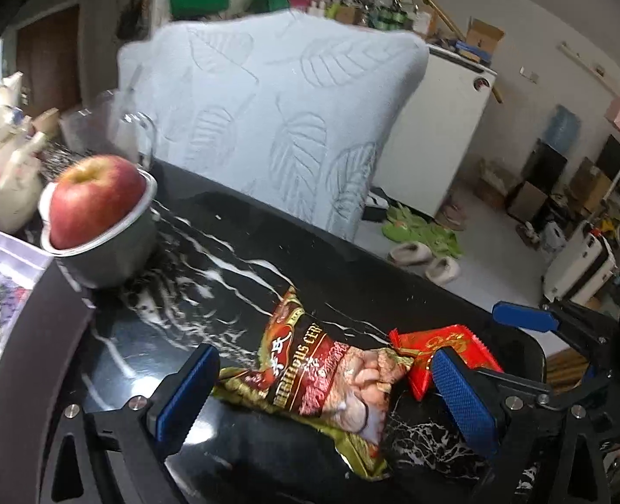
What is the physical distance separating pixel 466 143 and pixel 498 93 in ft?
1.756

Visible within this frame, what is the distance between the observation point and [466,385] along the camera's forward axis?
0.239 ft

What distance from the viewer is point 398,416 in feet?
0.413

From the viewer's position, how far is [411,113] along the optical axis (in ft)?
3.783

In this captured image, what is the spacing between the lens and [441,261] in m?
1.200

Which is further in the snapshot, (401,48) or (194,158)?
(194,158)

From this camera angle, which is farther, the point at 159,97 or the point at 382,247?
the point at 382,247

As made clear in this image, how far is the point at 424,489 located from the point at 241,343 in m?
0.140

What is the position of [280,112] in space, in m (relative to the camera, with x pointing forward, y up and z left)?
(0.318, 0.185, 0.041)

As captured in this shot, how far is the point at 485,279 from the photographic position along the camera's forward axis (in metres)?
1.245

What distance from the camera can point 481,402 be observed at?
2.43 inches

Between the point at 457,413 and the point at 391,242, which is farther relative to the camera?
the point at 391,242

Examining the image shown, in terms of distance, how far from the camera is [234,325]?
15.7 centimetres

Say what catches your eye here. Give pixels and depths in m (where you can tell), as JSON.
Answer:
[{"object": "black desk", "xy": [221, 280], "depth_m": 0.180}, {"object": "gray metal bowl", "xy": [121, 254], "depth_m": 0.141}, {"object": "red apple", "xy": [97, 202]}, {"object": "small red packet", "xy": [444, 340]}]

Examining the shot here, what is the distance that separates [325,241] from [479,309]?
145mm

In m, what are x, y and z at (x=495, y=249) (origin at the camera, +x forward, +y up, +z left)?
(1.458, 0.035, -1.226)

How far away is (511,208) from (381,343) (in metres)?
2.408

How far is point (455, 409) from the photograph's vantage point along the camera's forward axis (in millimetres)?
77
